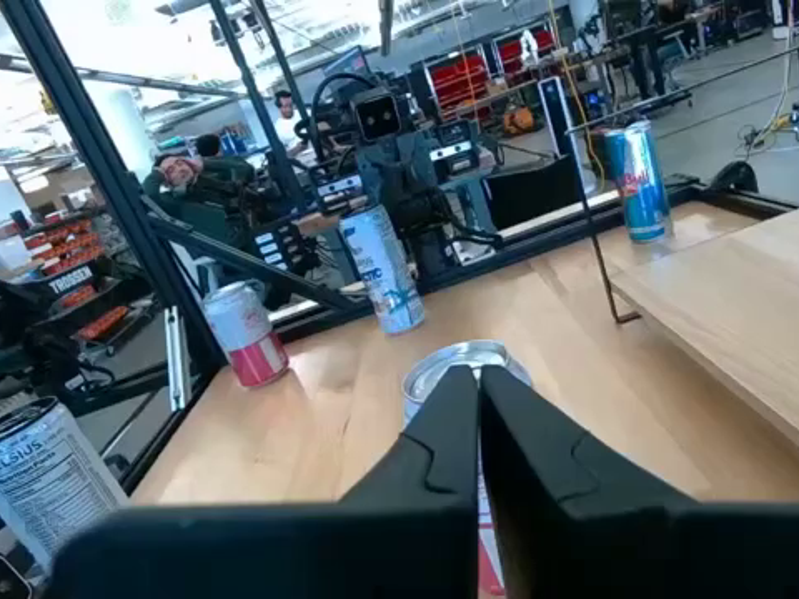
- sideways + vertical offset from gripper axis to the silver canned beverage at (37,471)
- Left: 23.5 centimeters / down: 14.4 centimeters
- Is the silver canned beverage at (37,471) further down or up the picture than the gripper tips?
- Down
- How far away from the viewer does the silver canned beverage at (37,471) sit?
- Approximately 30.8 centimeters
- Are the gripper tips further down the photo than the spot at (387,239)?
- Yes
